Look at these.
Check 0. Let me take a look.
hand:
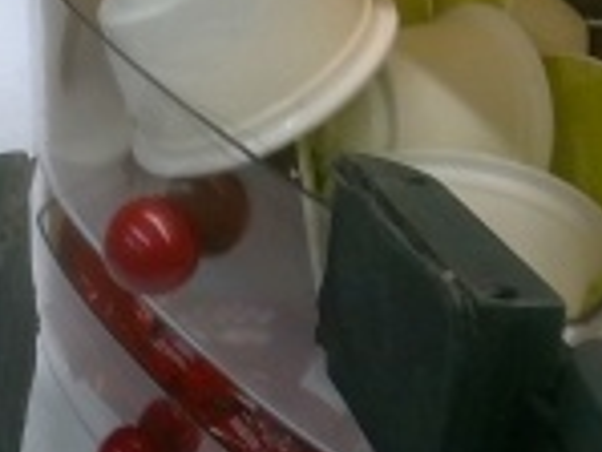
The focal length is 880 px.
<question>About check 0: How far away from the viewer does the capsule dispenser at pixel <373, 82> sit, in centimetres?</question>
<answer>16.3</answer>
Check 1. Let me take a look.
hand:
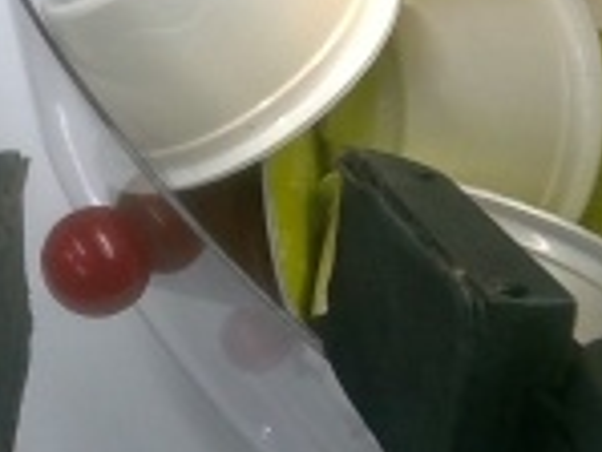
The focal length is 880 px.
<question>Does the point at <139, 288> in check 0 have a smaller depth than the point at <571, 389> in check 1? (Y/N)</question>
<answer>N</answer>
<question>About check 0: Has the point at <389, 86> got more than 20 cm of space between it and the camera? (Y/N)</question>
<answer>N</answer>
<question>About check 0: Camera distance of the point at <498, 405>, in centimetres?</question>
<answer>8.1</answer>
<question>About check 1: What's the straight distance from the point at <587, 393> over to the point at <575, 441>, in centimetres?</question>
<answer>0.4</answer>
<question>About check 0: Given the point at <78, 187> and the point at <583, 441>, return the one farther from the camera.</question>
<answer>point at <78, 187></answer>
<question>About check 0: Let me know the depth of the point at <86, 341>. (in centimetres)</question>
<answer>22.3</answer>
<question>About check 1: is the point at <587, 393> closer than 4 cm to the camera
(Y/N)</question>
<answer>N</answer>
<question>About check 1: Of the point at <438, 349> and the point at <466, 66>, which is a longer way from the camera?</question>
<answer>point at <466, 66></answer>
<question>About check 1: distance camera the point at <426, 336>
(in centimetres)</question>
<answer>8.4</answer>
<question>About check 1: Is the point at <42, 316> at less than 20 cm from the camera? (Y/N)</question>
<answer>N</answer>
